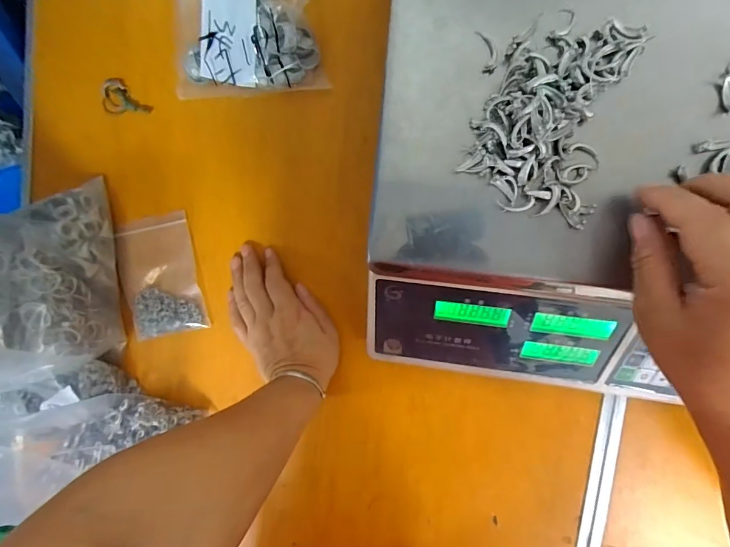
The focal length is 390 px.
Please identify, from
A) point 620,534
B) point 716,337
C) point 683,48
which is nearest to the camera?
point 716,337

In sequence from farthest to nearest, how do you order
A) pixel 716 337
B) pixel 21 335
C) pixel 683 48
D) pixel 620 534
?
pixel 620 534
pixel 21 335
pixel 683 48
pixel 716 337

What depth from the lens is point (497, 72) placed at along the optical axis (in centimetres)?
24.3

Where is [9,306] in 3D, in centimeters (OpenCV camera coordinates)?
(-29.0, 2.7, 31.6)

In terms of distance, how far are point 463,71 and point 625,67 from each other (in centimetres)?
9.4

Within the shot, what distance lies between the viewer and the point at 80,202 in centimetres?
36.4

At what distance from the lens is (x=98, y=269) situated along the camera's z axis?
1.185ft

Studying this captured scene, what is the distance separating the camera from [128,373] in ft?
1.324

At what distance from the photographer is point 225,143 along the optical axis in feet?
1.231

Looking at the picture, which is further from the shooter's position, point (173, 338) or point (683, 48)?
point (173, 338)

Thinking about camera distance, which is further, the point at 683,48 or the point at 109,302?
the point at 109,302

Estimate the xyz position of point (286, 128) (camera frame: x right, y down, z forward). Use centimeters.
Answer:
(-7.4, -13.7, 36.4)

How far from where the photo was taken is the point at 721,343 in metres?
0.179

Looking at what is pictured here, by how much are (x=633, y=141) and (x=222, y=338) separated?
0.383 metres

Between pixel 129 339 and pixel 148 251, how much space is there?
0.096 metres

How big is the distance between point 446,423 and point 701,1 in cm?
36.1

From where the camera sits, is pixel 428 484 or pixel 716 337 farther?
pixel 428 484

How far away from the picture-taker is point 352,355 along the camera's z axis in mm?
391

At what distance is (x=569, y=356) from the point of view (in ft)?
1.025

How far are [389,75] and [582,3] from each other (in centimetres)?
12.1

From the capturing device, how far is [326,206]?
0.376 m

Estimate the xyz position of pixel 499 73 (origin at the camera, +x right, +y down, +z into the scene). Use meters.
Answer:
(0.084, -0.125, 0.243)

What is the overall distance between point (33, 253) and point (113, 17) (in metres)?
0.228
